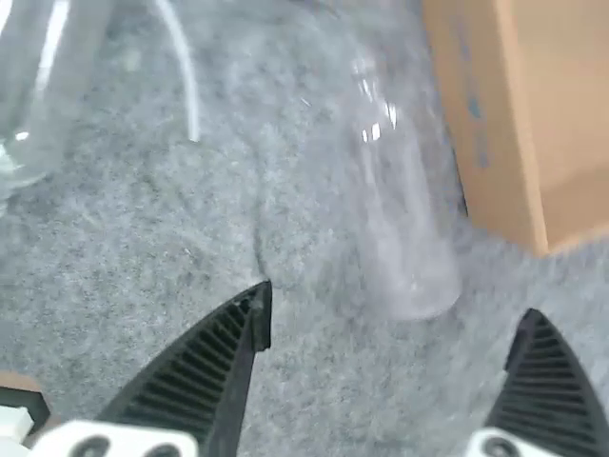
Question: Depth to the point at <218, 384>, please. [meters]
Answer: Close to 0.093m.

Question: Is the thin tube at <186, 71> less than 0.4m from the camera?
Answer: yes

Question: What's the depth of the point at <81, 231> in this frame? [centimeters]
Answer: Roughly 19.5cm from the viewpoint.

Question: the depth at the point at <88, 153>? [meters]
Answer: About 0.189m from the camera.

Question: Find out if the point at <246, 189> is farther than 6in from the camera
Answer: yes

